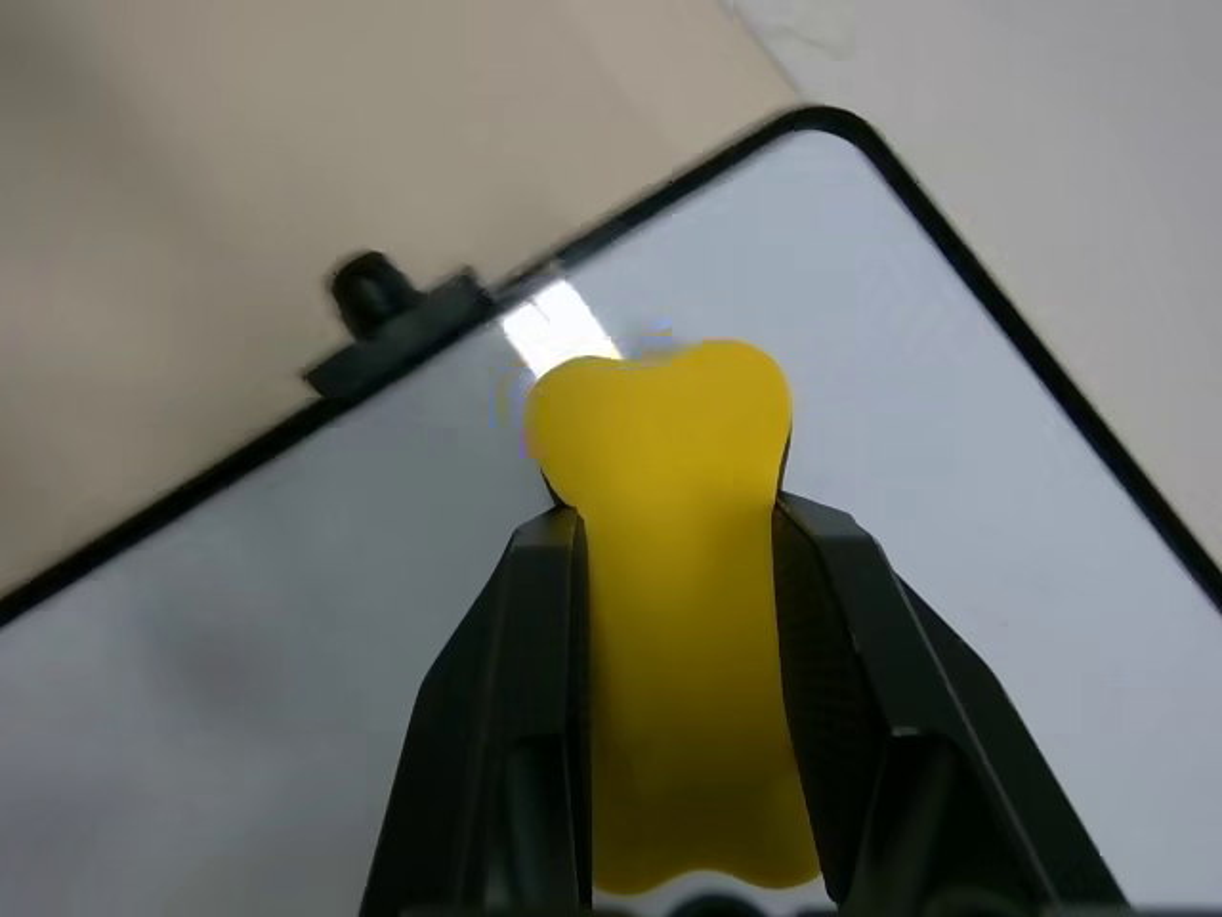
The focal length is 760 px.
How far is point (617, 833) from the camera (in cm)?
8.8
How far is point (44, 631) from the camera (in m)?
0.116
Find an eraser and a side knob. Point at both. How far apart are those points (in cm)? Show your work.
Eraser: at (669, 575), depth ≈ 9.4 cm
Side knob: at (375, 293), depth ≈ 11.9 cm
Offset across the image ≈ 6.0 cm
Depth offset = 11.9 - 9.4 = 2.5 cm
Distance = sqrt(offset across the image^2 + depth offset^2) = sqrt(6.0^2 + 2.5^2) = 6.5 cm
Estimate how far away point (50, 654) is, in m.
0.116
